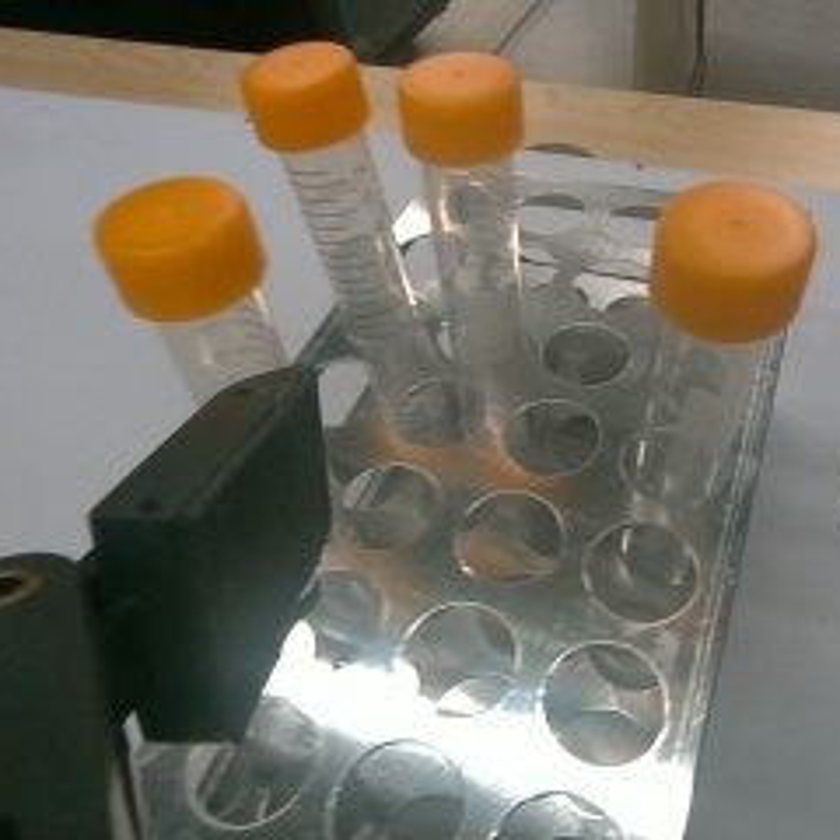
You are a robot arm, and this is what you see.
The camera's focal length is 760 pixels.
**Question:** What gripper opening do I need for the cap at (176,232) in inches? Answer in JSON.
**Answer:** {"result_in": 0.8}

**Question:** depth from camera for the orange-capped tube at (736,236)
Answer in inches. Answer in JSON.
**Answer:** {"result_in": 3.9}

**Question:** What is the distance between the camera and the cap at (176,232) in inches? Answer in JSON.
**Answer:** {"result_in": 4.0}

